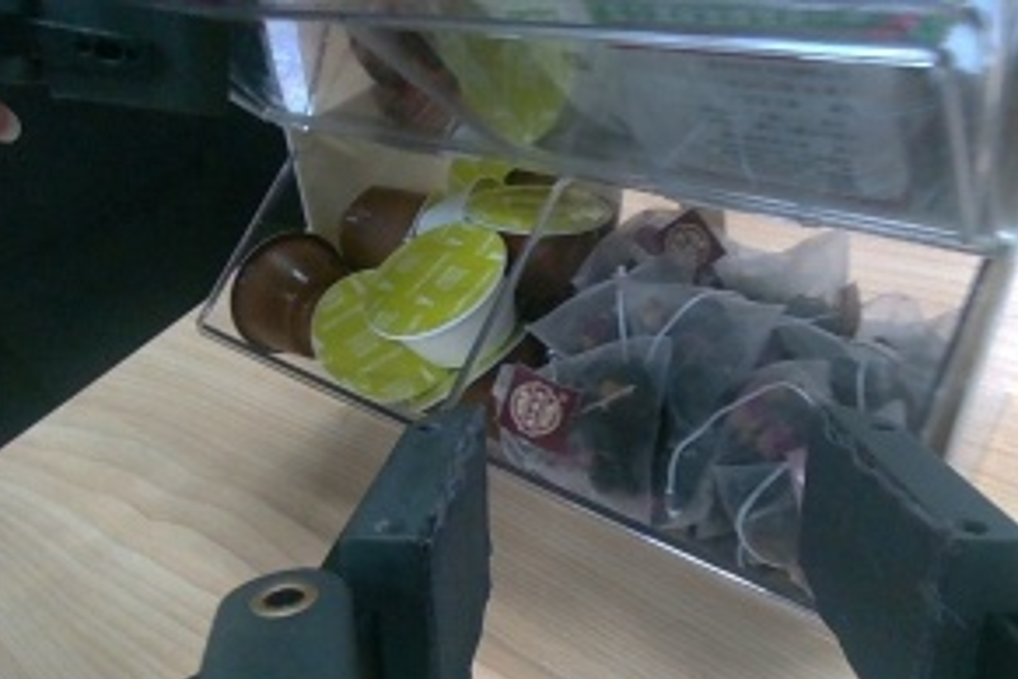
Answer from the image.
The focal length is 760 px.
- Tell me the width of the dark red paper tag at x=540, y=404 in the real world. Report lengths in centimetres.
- Approx. 1.9 cm
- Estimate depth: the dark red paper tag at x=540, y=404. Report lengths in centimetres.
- Approx. 21.3 cm
